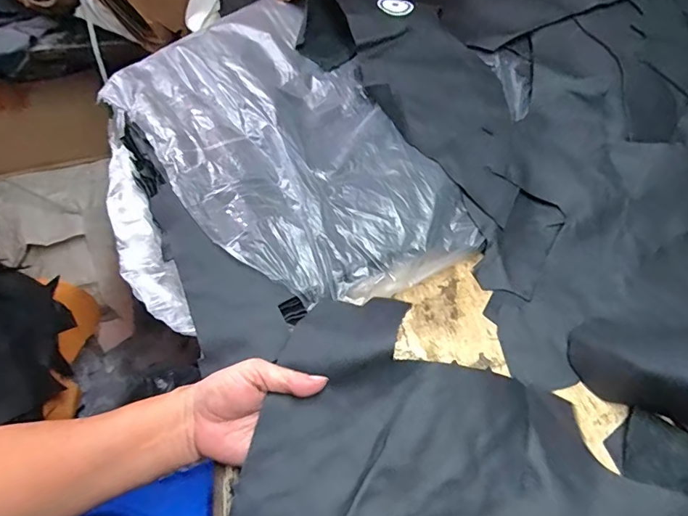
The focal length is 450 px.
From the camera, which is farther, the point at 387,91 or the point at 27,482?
the point at 387,91

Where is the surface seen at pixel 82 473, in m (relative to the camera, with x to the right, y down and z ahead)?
(-0.178, 0.147, 0.312)

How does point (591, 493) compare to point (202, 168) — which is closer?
point (591, 493)

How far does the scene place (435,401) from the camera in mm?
337

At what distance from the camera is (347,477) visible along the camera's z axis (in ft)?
1.073

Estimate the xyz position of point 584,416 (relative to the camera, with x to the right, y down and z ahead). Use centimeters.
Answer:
(19.4, 12.8, 36.5)

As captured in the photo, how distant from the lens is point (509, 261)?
0.445 metres

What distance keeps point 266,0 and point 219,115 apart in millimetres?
225

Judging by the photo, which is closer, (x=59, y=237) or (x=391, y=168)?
(x=391, y=168)

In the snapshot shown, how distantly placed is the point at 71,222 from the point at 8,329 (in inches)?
16.25

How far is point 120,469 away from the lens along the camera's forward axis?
323 millimetres

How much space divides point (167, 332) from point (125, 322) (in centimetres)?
10.1

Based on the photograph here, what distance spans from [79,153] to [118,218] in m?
0.778

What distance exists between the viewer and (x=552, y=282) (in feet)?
1.411

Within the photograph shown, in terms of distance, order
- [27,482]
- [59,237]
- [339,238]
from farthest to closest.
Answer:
[59,237] > [339,238] > [27,482]

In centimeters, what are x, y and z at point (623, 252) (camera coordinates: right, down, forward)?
(27.0, -0.5, 43.7)

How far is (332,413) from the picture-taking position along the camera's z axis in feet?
1.131

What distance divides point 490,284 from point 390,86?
0.778 feet

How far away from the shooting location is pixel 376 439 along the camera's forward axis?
336 mm

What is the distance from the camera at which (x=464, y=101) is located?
19.24 inches

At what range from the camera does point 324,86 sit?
1.708ft

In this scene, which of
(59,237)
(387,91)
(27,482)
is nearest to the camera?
(27,482)

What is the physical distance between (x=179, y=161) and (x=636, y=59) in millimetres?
472
